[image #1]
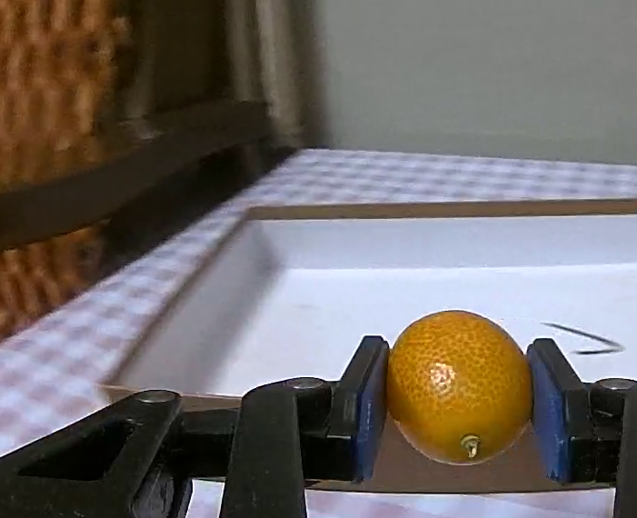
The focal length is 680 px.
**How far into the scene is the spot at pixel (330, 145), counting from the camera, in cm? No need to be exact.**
82 centimeters.

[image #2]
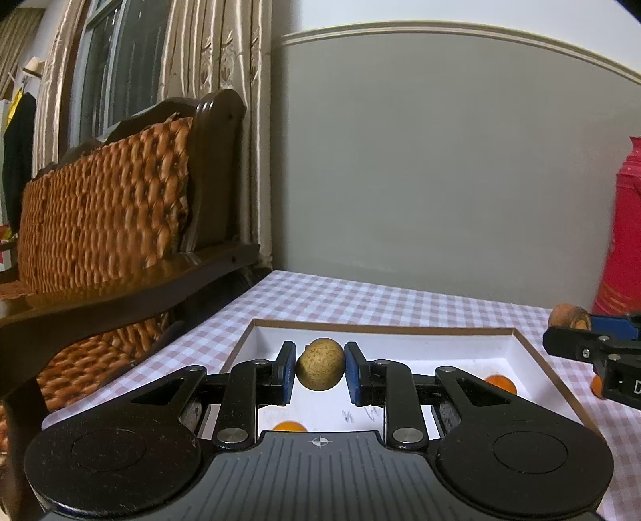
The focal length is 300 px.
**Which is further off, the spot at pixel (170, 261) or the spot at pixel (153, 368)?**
The spot at pixel (170, 261).

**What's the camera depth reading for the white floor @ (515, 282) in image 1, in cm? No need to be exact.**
41 centimeters.

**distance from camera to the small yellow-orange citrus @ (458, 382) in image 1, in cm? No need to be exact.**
13 centimeters.

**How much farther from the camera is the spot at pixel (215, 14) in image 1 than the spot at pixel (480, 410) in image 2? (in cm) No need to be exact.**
66 centimeters.

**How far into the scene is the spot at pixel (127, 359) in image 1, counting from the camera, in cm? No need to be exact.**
30 centimeters.

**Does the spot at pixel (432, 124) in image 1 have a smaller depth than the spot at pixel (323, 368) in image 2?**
No.

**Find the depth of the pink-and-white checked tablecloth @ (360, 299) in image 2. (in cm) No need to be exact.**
52 centimeters.

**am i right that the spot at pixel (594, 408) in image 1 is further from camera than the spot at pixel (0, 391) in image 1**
No.

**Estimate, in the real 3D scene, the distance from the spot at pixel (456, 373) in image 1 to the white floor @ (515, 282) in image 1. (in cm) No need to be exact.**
29 centimeters.

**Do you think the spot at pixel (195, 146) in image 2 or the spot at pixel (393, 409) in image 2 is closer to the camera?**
The spot at pixel (393, 409) in image 2.

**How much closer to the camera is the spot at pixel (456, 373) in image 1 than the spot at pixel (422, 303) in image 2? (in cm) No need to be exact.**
37 centimeters.

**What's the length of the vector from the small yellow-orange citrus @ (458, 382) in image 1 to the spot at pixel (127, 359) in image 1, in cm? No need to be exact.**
20 centimeters.

